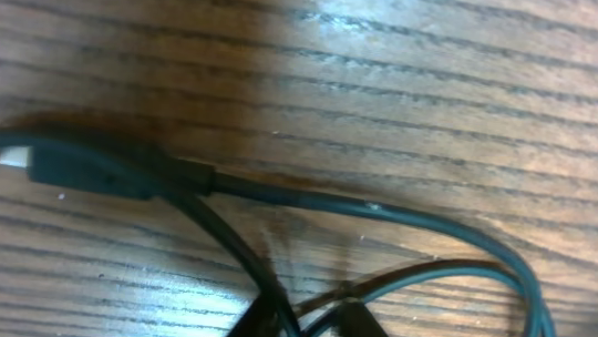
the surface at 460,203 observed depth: 10 centimetres
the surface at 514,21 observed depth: 8 centimetres
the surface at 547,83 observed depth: 9 centimetres
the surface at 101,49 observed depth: 7 centimetres
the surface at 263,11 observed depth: 7 centimetres
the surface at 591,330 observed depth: 12 centimetres
